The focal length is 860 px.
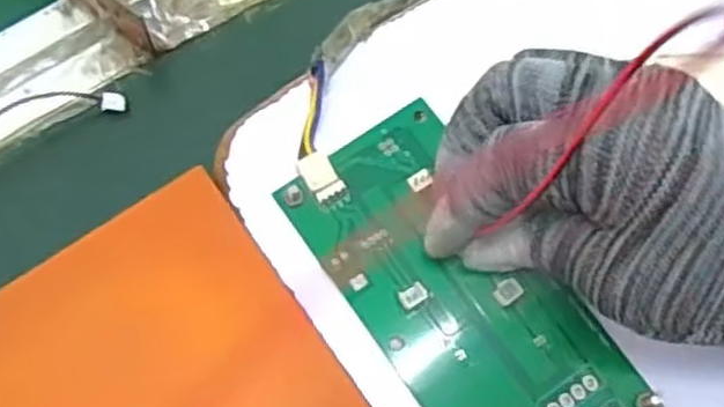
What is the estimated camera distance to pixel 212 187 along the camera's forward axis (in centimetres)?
30.3

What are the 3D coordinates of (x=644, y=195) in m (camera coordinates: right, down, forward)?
(0.077, -0.002, 0.233)

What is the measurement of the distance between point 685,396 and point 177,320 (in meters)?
0.171

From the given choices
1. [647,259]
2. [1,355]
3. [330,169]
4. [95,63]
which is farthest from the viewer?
[95,63]

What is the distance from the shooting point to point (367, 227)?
0.299m

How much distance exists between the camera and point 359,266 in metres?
0.295

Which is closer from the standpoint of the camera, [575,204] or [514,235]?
[575,204]

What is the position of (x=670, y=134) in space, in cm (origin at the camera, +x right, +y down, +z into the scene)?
(8.2, -1.8, 22.8)

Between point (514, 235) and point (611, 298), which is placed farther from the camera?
point (514, 235)

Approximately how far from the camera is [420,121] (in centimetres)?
31.1

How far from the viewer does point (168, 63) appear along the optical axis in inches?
13.34

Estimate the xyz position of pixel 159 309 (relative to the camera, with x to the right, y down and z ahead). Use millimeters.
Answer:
(-68, 36, 290)

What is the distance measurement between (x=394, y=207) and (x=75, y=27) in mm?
150

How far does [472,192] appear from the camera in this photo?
0.263m

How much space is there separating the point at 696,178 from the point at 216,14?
0.198 m

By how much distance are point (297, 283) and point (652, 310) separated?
0.115 meters

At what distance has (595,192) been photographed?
0.239m

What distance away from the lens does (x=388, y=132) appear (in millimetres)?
309

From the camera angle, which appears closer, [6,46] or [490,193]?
[490,193]

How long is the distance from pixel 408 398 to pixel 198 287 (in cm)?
8.0

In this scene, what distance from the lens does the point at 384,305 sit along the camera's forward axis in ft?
0.955

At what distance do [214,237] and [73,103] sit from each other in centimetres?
8.1

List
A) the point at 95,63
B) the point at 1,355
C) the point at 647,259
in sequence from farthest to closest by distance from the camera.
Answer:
the point at 95,63 > the point at 1,355 > the point at 647,259
